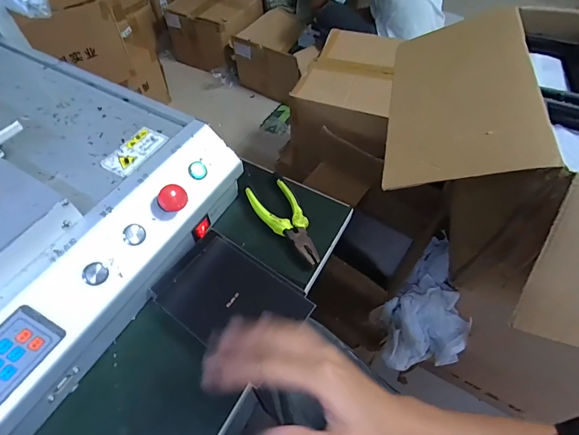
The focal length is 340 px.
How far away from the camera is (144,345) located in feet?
1.198

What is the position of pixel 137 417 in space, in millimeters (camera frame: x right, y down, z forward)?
(-150, 198, 330)

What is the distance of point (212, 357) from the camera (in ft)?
0.837

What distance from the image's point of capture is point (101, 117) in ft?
1.325

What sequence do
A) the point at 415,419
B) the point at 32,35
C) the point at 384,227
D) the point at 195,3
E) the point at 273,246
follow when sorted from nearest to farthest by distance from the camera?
1. the point at 415,419
2. the point at 273,246
3. the point at 384,227
4. the point at 32,35
5. the point at 195,3

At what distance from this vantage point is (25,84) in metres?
0.439

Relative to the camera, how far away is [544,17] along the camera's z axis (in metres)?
0.573

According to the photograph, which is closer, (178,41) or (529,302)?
(529,302)

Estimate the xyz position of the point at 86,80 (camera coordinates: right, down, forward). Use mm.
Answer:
(-275, -185, 452)

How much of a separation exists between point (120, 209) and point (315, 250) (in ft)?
0.730

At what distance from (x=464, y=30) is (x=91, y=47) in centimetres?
127.0

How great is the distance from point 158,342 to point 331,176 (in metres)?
0.648

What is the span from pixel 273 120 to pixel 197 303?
4.909 feet

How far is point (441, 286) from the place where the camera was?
2.048 ft

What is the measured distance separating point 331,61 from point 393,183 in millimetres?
749

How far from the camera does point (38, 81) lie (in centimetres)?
44.7

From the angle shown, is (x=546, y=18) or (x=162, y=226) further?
(x=546, y=18)

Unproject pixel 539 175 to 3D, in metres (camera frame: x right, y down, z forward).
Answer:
(0.278, -0.047, 0.377)

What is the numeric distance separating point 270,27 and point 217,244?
5.702 ft

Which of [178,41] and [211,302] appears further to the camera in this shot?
[178,41]

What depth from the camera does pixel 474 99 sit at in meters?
0.425

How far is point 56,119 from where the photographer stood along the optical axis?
1.317 feet

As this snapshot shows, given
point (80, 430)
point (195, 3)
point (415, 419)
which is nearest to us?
point (415, 419)
